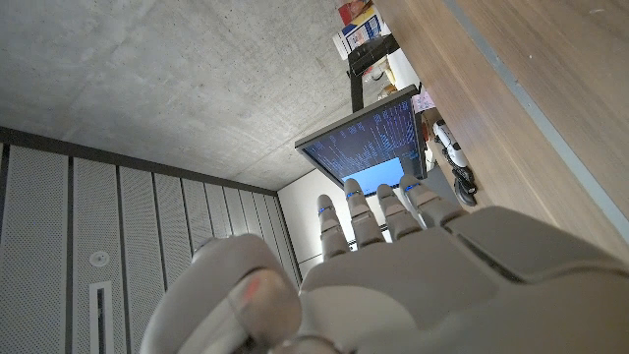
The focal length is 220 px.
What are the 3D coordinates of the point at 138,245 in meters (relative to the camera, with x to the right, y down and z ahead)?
(-1.014, 0.302, 1.245)

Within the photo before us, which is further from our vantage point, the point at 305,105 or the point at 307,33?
the point at 305,105

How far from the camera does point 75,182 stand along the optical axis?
3.644ft

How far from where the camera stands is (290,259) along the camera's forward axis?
8.105 feet

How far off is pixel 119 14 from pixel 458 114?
112.7cm

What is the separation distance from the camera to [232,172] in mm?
1957

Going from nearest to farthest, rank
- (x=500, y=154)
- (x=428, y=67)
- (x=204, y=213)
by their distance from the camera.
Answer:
(x=500, y=154) → (x=428, y=67) → (x=204, y=213)

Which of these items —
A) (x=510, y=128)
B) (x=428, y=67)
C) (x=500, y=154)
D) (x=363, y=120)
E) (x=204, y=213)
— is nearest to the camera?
(x=510, y=128)

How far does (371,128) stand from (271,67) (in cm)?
78.4

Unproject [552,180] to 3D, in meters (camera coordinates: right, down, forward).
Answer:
(0.263, -0.007, 0.241)

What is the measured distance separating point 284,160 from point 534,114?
1.956 m

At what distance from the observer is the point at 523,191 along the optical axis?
30.9 cm

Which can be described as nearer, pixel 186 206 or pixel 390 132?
pixel 390 132

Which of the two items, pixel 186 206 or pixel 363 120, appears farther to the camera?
pixel 186 206

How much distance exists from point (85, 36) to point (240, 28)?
1.820ft

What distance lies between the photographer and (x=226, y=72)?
3.631 ft

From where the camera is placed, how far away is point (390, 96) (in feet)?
1.892

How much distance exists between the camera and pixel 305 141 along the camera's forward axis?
2.220 ft

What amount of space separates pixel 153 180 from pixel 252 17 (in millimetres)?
1144

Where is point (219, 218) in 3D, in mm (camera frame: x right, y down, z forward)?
(-811, 241, 1842)

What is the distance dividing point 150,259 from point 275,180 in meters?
1.339

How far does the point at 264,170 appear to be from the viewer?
7.038 ft

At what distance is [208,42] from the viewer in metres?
0.959
